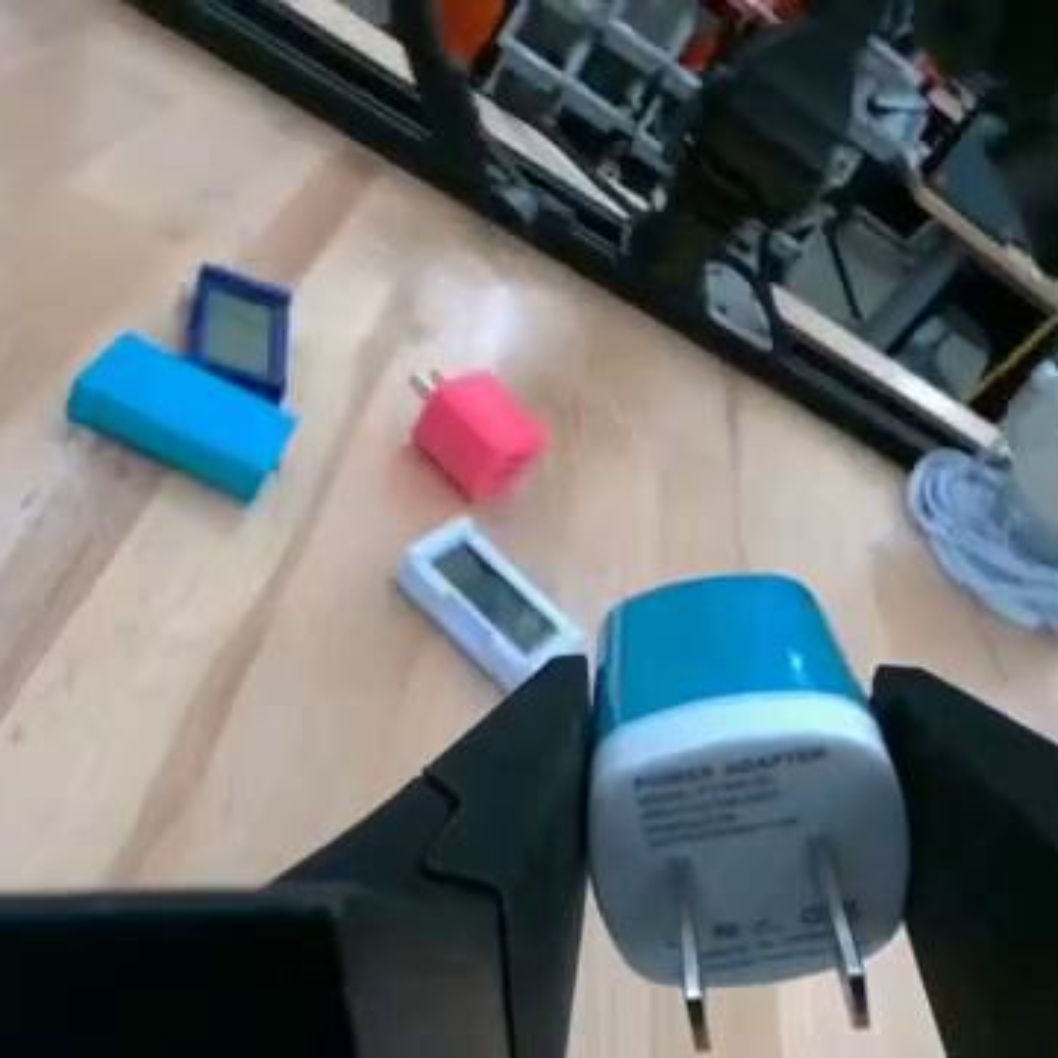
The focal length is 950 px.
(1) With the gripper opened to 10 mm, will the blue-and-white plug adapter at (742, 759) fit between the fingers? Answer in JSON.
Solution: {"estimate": false}
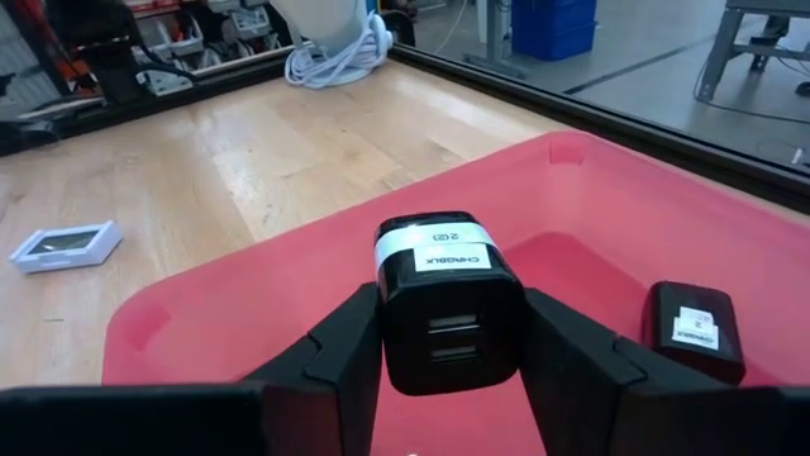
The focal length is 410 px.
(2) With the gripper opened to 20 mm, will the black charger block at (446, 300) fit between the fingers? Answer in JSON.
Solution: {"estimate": false}
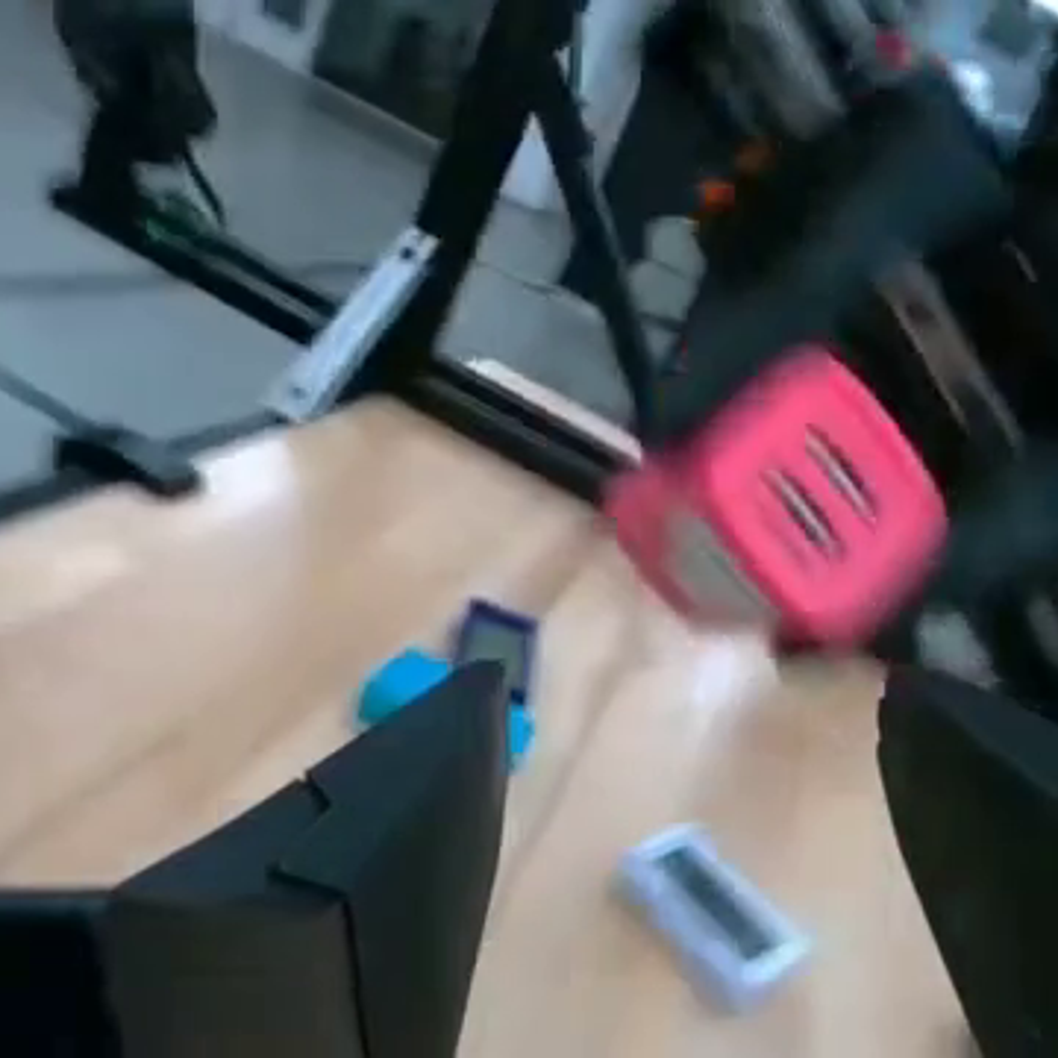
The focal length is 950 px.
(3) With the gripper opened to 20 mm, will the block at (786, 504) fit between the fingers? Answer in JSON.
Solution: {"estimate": false}
